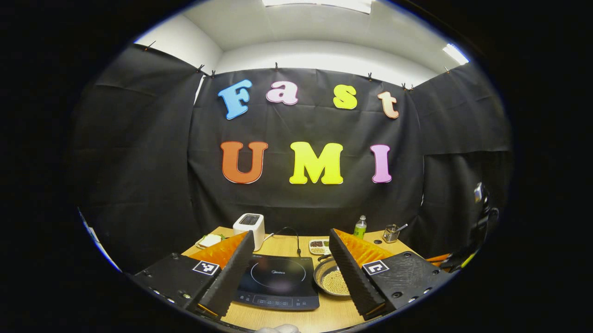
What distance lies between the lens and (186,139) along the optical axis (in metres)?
0.791

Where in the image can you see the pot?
(324,277)

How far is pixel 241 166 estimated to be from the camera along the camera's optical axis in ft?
2.865

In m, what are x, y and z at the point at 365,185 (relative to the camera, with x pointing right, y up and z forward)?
(0.455, -0.128, 0.879)

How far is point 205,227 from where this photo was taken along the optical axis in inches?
32.83

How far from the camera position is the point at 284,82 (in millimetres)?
896

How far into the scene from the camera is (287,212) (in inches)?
34.40

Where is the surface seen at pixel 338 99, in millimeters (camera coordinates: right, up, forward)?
(310, 552, 912)

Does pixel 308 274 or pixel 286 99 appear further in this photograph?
pixel 286 99

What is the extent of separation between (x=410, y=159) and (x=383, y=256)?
1.094 m

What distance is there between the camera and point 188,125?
79.1 centimetres

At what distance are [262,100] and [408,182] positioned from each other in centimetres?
121.9

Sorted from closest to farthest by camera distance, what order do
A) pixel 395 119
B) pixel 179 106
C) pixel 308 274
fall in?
pixel 308 274, pixel 179 106, pixel 395 119

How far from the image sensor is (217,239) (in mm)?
574

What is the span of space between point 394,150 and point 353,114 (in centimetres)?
41.2

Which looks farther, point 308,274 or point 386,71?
point 386,71

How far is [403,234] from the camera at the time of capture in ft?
2.501

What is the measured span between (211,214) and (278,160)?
622 mm

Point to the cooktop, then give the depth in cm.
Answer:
(278,280), 35.2 cm
